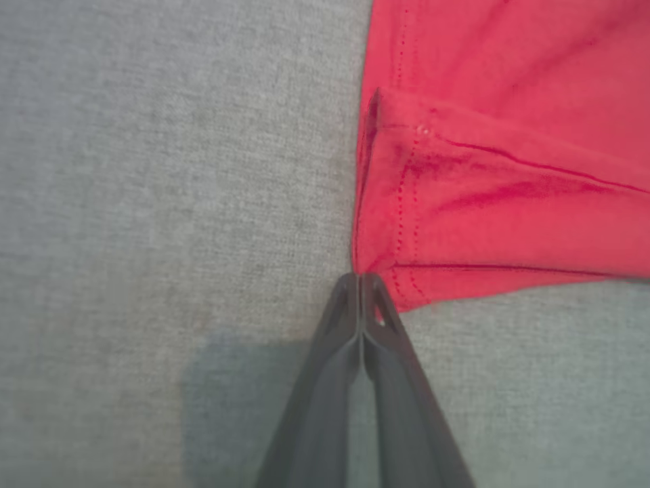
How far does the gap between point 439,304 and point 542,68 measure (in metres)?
0.11

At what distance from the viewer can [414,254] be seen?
0.337 feet

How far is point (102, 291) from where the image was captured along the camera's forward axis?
0.09 m

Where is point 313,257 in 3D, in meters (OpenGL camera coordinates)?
(-0.003, -0.004, -0.102)

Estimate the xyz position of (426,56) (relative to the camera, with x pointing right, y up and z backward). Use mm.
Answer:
(37, 69, -120)

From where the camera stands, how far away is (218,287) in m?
0.10

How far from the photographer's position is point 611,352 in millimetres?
112

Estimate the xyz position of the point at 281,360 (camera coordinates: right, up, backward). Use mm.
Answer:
(-12, -34, -96)

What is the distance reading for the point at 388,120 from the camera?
0.11 m

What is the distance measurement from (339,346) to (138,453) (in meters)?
0.06

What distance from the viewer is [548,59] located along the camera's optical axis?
4.95 inches

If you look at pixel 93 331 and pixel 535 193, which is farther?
pixel 535 193

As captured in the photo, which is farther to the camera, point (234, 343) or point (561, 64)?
point (561, 64)

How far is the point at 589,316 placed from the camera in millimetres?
113

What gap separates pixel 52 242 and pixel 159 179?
0.03 metres

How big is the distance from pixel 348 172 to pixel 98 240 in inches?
2.88

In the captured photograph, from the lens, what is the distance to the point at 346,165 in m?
0.11

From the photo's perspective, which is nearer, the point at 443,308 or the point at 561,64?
the point at 443,308

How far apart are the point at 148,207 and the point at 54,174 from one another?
2.6 cm

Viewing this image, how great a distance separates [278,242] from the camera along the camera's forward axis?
102mm

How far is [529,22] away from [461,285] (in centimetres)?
11.5
